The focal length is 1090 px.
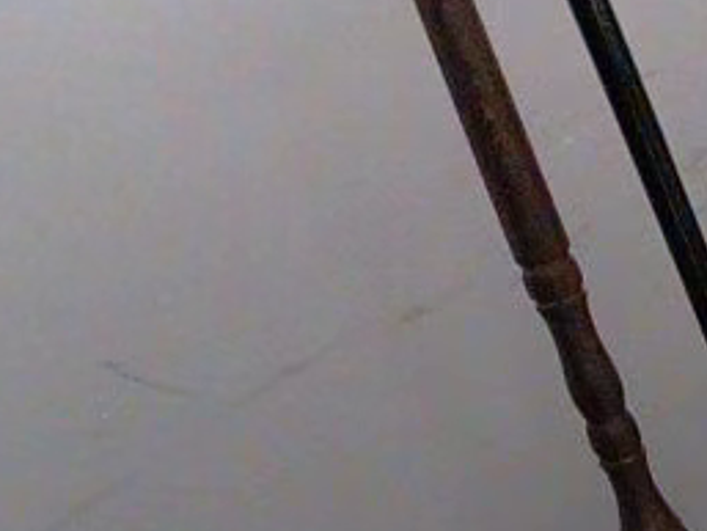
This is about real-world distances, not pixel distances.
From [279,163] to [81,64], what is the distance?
70 millimetres

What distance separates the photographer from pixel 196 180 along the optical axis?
0.37 m

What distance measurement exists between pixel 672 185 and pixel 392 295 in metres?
0.18

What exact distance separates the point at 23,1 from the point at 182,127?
2.40 inches

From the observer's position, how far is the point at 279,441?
39.2cm

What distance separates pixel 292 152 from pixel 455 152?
0.06 meters

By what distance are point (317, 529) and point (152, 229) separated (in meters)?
0.12

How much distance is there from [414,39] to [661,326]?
149 millimetres

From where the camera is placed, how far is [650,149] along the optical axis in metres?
0.22

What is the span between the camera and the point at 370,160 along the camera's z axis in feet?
1.26

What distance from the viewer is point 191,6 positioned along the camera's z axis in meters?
0.36

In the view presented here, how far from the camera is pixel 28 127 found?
36.0cm

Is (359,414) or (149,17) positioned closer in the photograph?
(149,17)

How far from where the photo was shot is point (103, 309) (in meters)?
0.37

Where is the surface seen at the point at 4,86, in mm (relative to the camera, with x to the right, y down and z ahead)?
(-107, -56, 356)

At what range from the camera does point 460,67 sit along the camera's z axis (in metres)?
0.20

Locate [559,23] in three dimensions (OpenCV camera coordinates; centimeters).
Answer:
(7.6, -8.9, 39.4)

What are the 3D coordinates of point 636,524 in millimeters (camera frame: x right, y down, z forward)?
(57, 52, 214)

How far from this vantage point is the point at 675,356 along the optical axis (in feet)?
1.39
